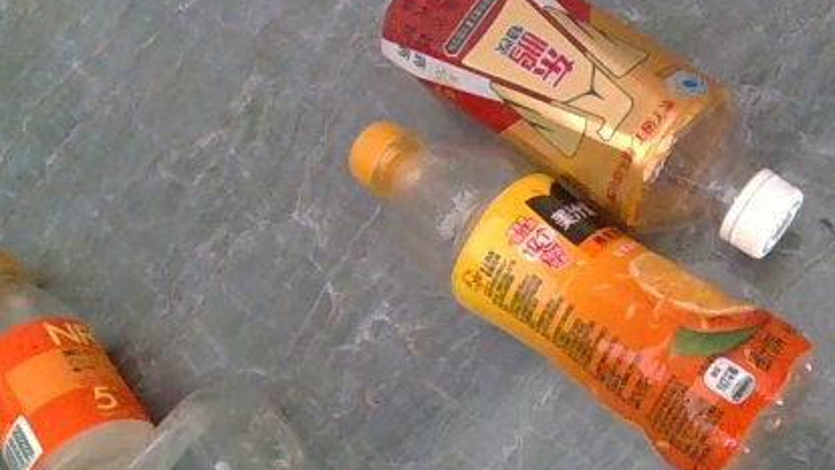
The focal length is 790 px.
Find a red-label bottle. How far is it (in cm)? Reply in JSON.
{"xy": [557, 79], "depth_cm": 29.6}
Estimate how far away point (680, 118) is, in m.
0.28
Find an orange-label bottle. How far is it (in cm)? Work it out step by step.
Location: (636, 331)
Edge pixels: (485, 210), (757, 415)
Size in pixels = sqrt((757 - 485)^2 + (415 - 210)^2) = 341 px
Real size ≈ 12.0 cm
Depth = focal length * real size / size in pixels = 790 * 12.0 / 341 = 27.8 cm
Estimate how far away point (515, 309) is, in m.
0.29
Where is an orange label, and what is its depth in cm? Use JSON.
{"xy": [51, 402], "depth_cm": 34.6}
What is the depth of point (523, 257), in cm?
28.8
